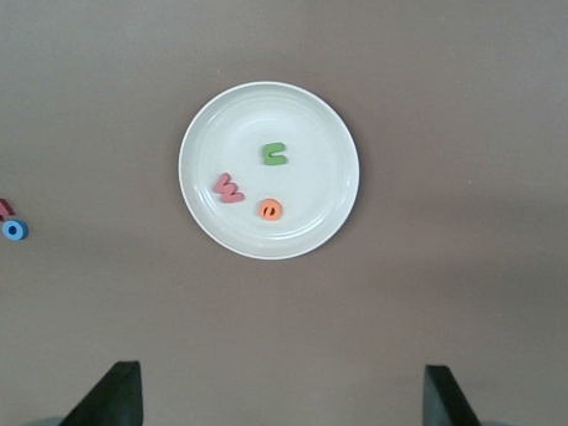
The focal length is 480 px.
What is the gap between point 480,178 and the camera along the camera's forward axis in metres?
0.528

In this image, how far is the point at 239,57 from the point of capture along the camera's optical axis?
52.2cm

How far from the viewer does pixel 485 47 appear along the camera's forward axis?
491mm

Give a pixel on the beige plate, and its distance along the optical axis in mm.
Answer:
[316,162], 538 mm

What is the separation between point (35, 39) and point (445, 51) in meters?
0.448

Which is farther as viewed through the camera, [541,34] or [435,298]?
[435,298]

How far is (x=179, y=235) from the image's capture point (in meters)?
0.588

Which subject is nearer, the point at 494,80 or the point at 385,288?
the point at 494,80

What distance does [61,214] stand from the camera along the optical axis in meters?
0.596

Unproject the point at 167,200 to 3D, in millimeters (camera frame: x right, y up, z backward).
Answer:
(-137, 15, -577)

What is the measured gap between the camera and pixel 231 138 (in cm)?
54.1

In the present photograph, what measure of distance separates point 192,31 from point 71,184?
9.06 inches

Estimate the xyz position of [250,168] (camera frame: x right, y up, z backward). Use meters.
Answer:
(-0.037, 0.051, -0.549)

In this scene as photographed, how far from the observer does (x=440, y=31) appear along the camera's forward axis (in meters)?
0.492

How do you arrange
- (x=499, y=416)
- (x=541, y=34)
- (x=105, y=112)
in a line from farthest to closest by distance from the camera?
1. (x=499, y=416)
2. (x=105, y=112)
3. (x=541, y=34)

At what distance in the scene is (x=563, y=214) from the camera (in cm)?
52.8

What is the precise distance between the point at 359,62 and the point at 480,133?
0.507 ft

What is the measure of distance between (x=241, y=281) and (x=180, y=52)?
0.274 meters
